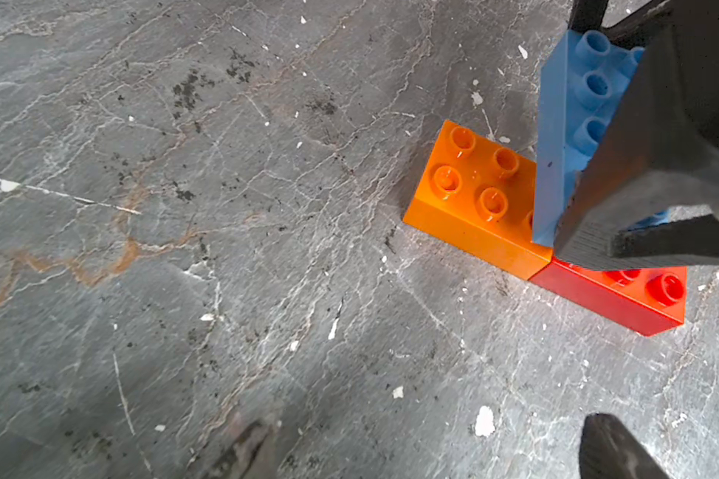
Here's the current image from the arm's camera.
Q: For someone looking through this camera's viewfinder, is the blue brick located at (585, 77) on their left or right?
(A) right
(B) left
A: A
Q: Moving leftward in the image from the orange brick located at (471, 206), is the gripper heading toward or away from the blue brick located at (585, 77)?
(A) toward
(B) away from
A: B
